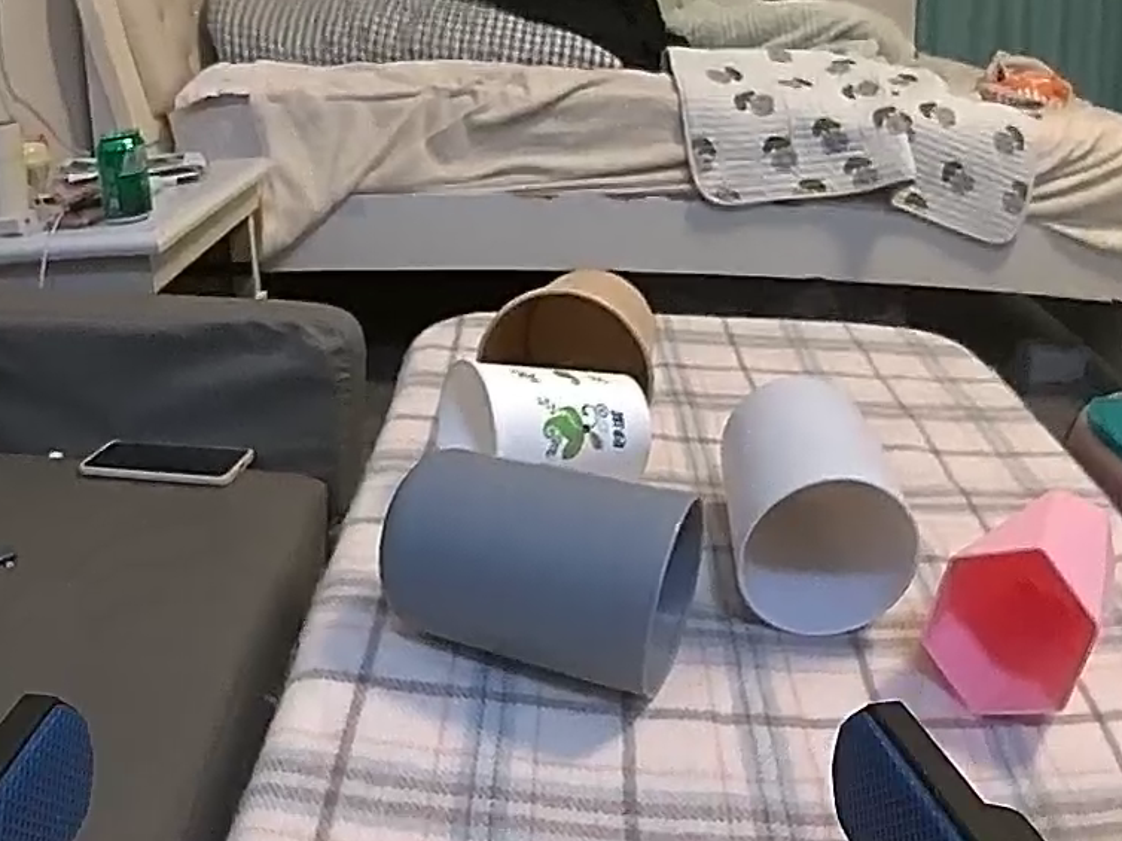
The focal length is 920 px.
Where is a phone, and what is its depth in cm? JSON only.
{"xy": [124, 459], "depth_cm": 86.9}
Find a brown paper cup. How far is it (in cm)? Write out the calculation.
Location: (587, 319)
Endpoints: (502, 309), (654, 337)
Span in the image = sqrt((654 - 502)^2 + (337 - 309)^2) = 155 px
Actual span: about 7.5 cm
Depth = focal length * actual span / span in the image = 920 * 7.5 / 155 = 44.5 cm
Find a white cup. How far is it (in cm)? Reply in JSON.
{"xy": [828, 547], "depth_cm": 34.9}
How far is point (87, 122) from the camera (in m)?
1.52
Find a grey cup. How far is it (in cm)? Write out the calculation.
Location: (570, 573)
Endpoints: (512, 658), (563, 467)
Span in the image = sqrt((563 - 512)^2 + (658 - 467)^2) = 198 px
Actual span: about 6.7 cm
Depth = focal length * actual span / span in the image = 920 * 6.7 / 198 = 31.1 cm
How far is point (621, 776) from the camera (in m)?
0.28
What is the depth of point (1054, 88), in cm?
154.6
